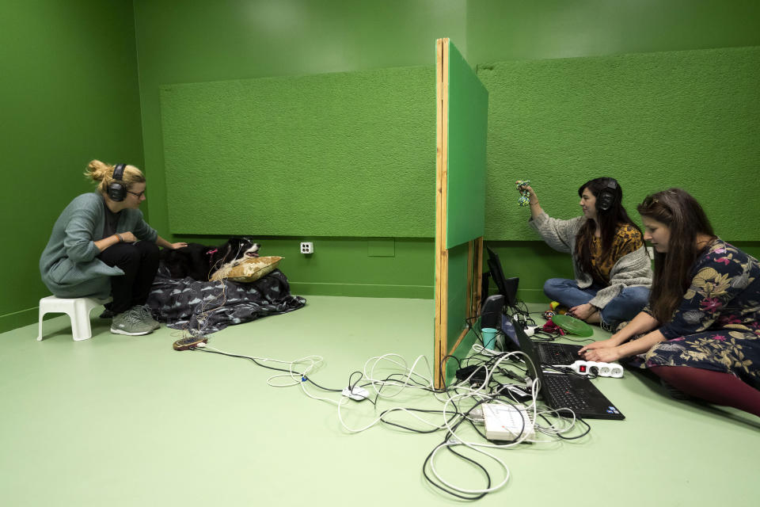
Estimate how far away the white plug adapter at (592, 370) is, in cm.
167.8
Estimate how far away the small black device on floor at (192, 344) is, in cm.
209.4
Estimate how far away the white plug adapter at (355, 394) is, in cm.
154.0
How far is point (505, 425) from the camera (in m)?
1.258
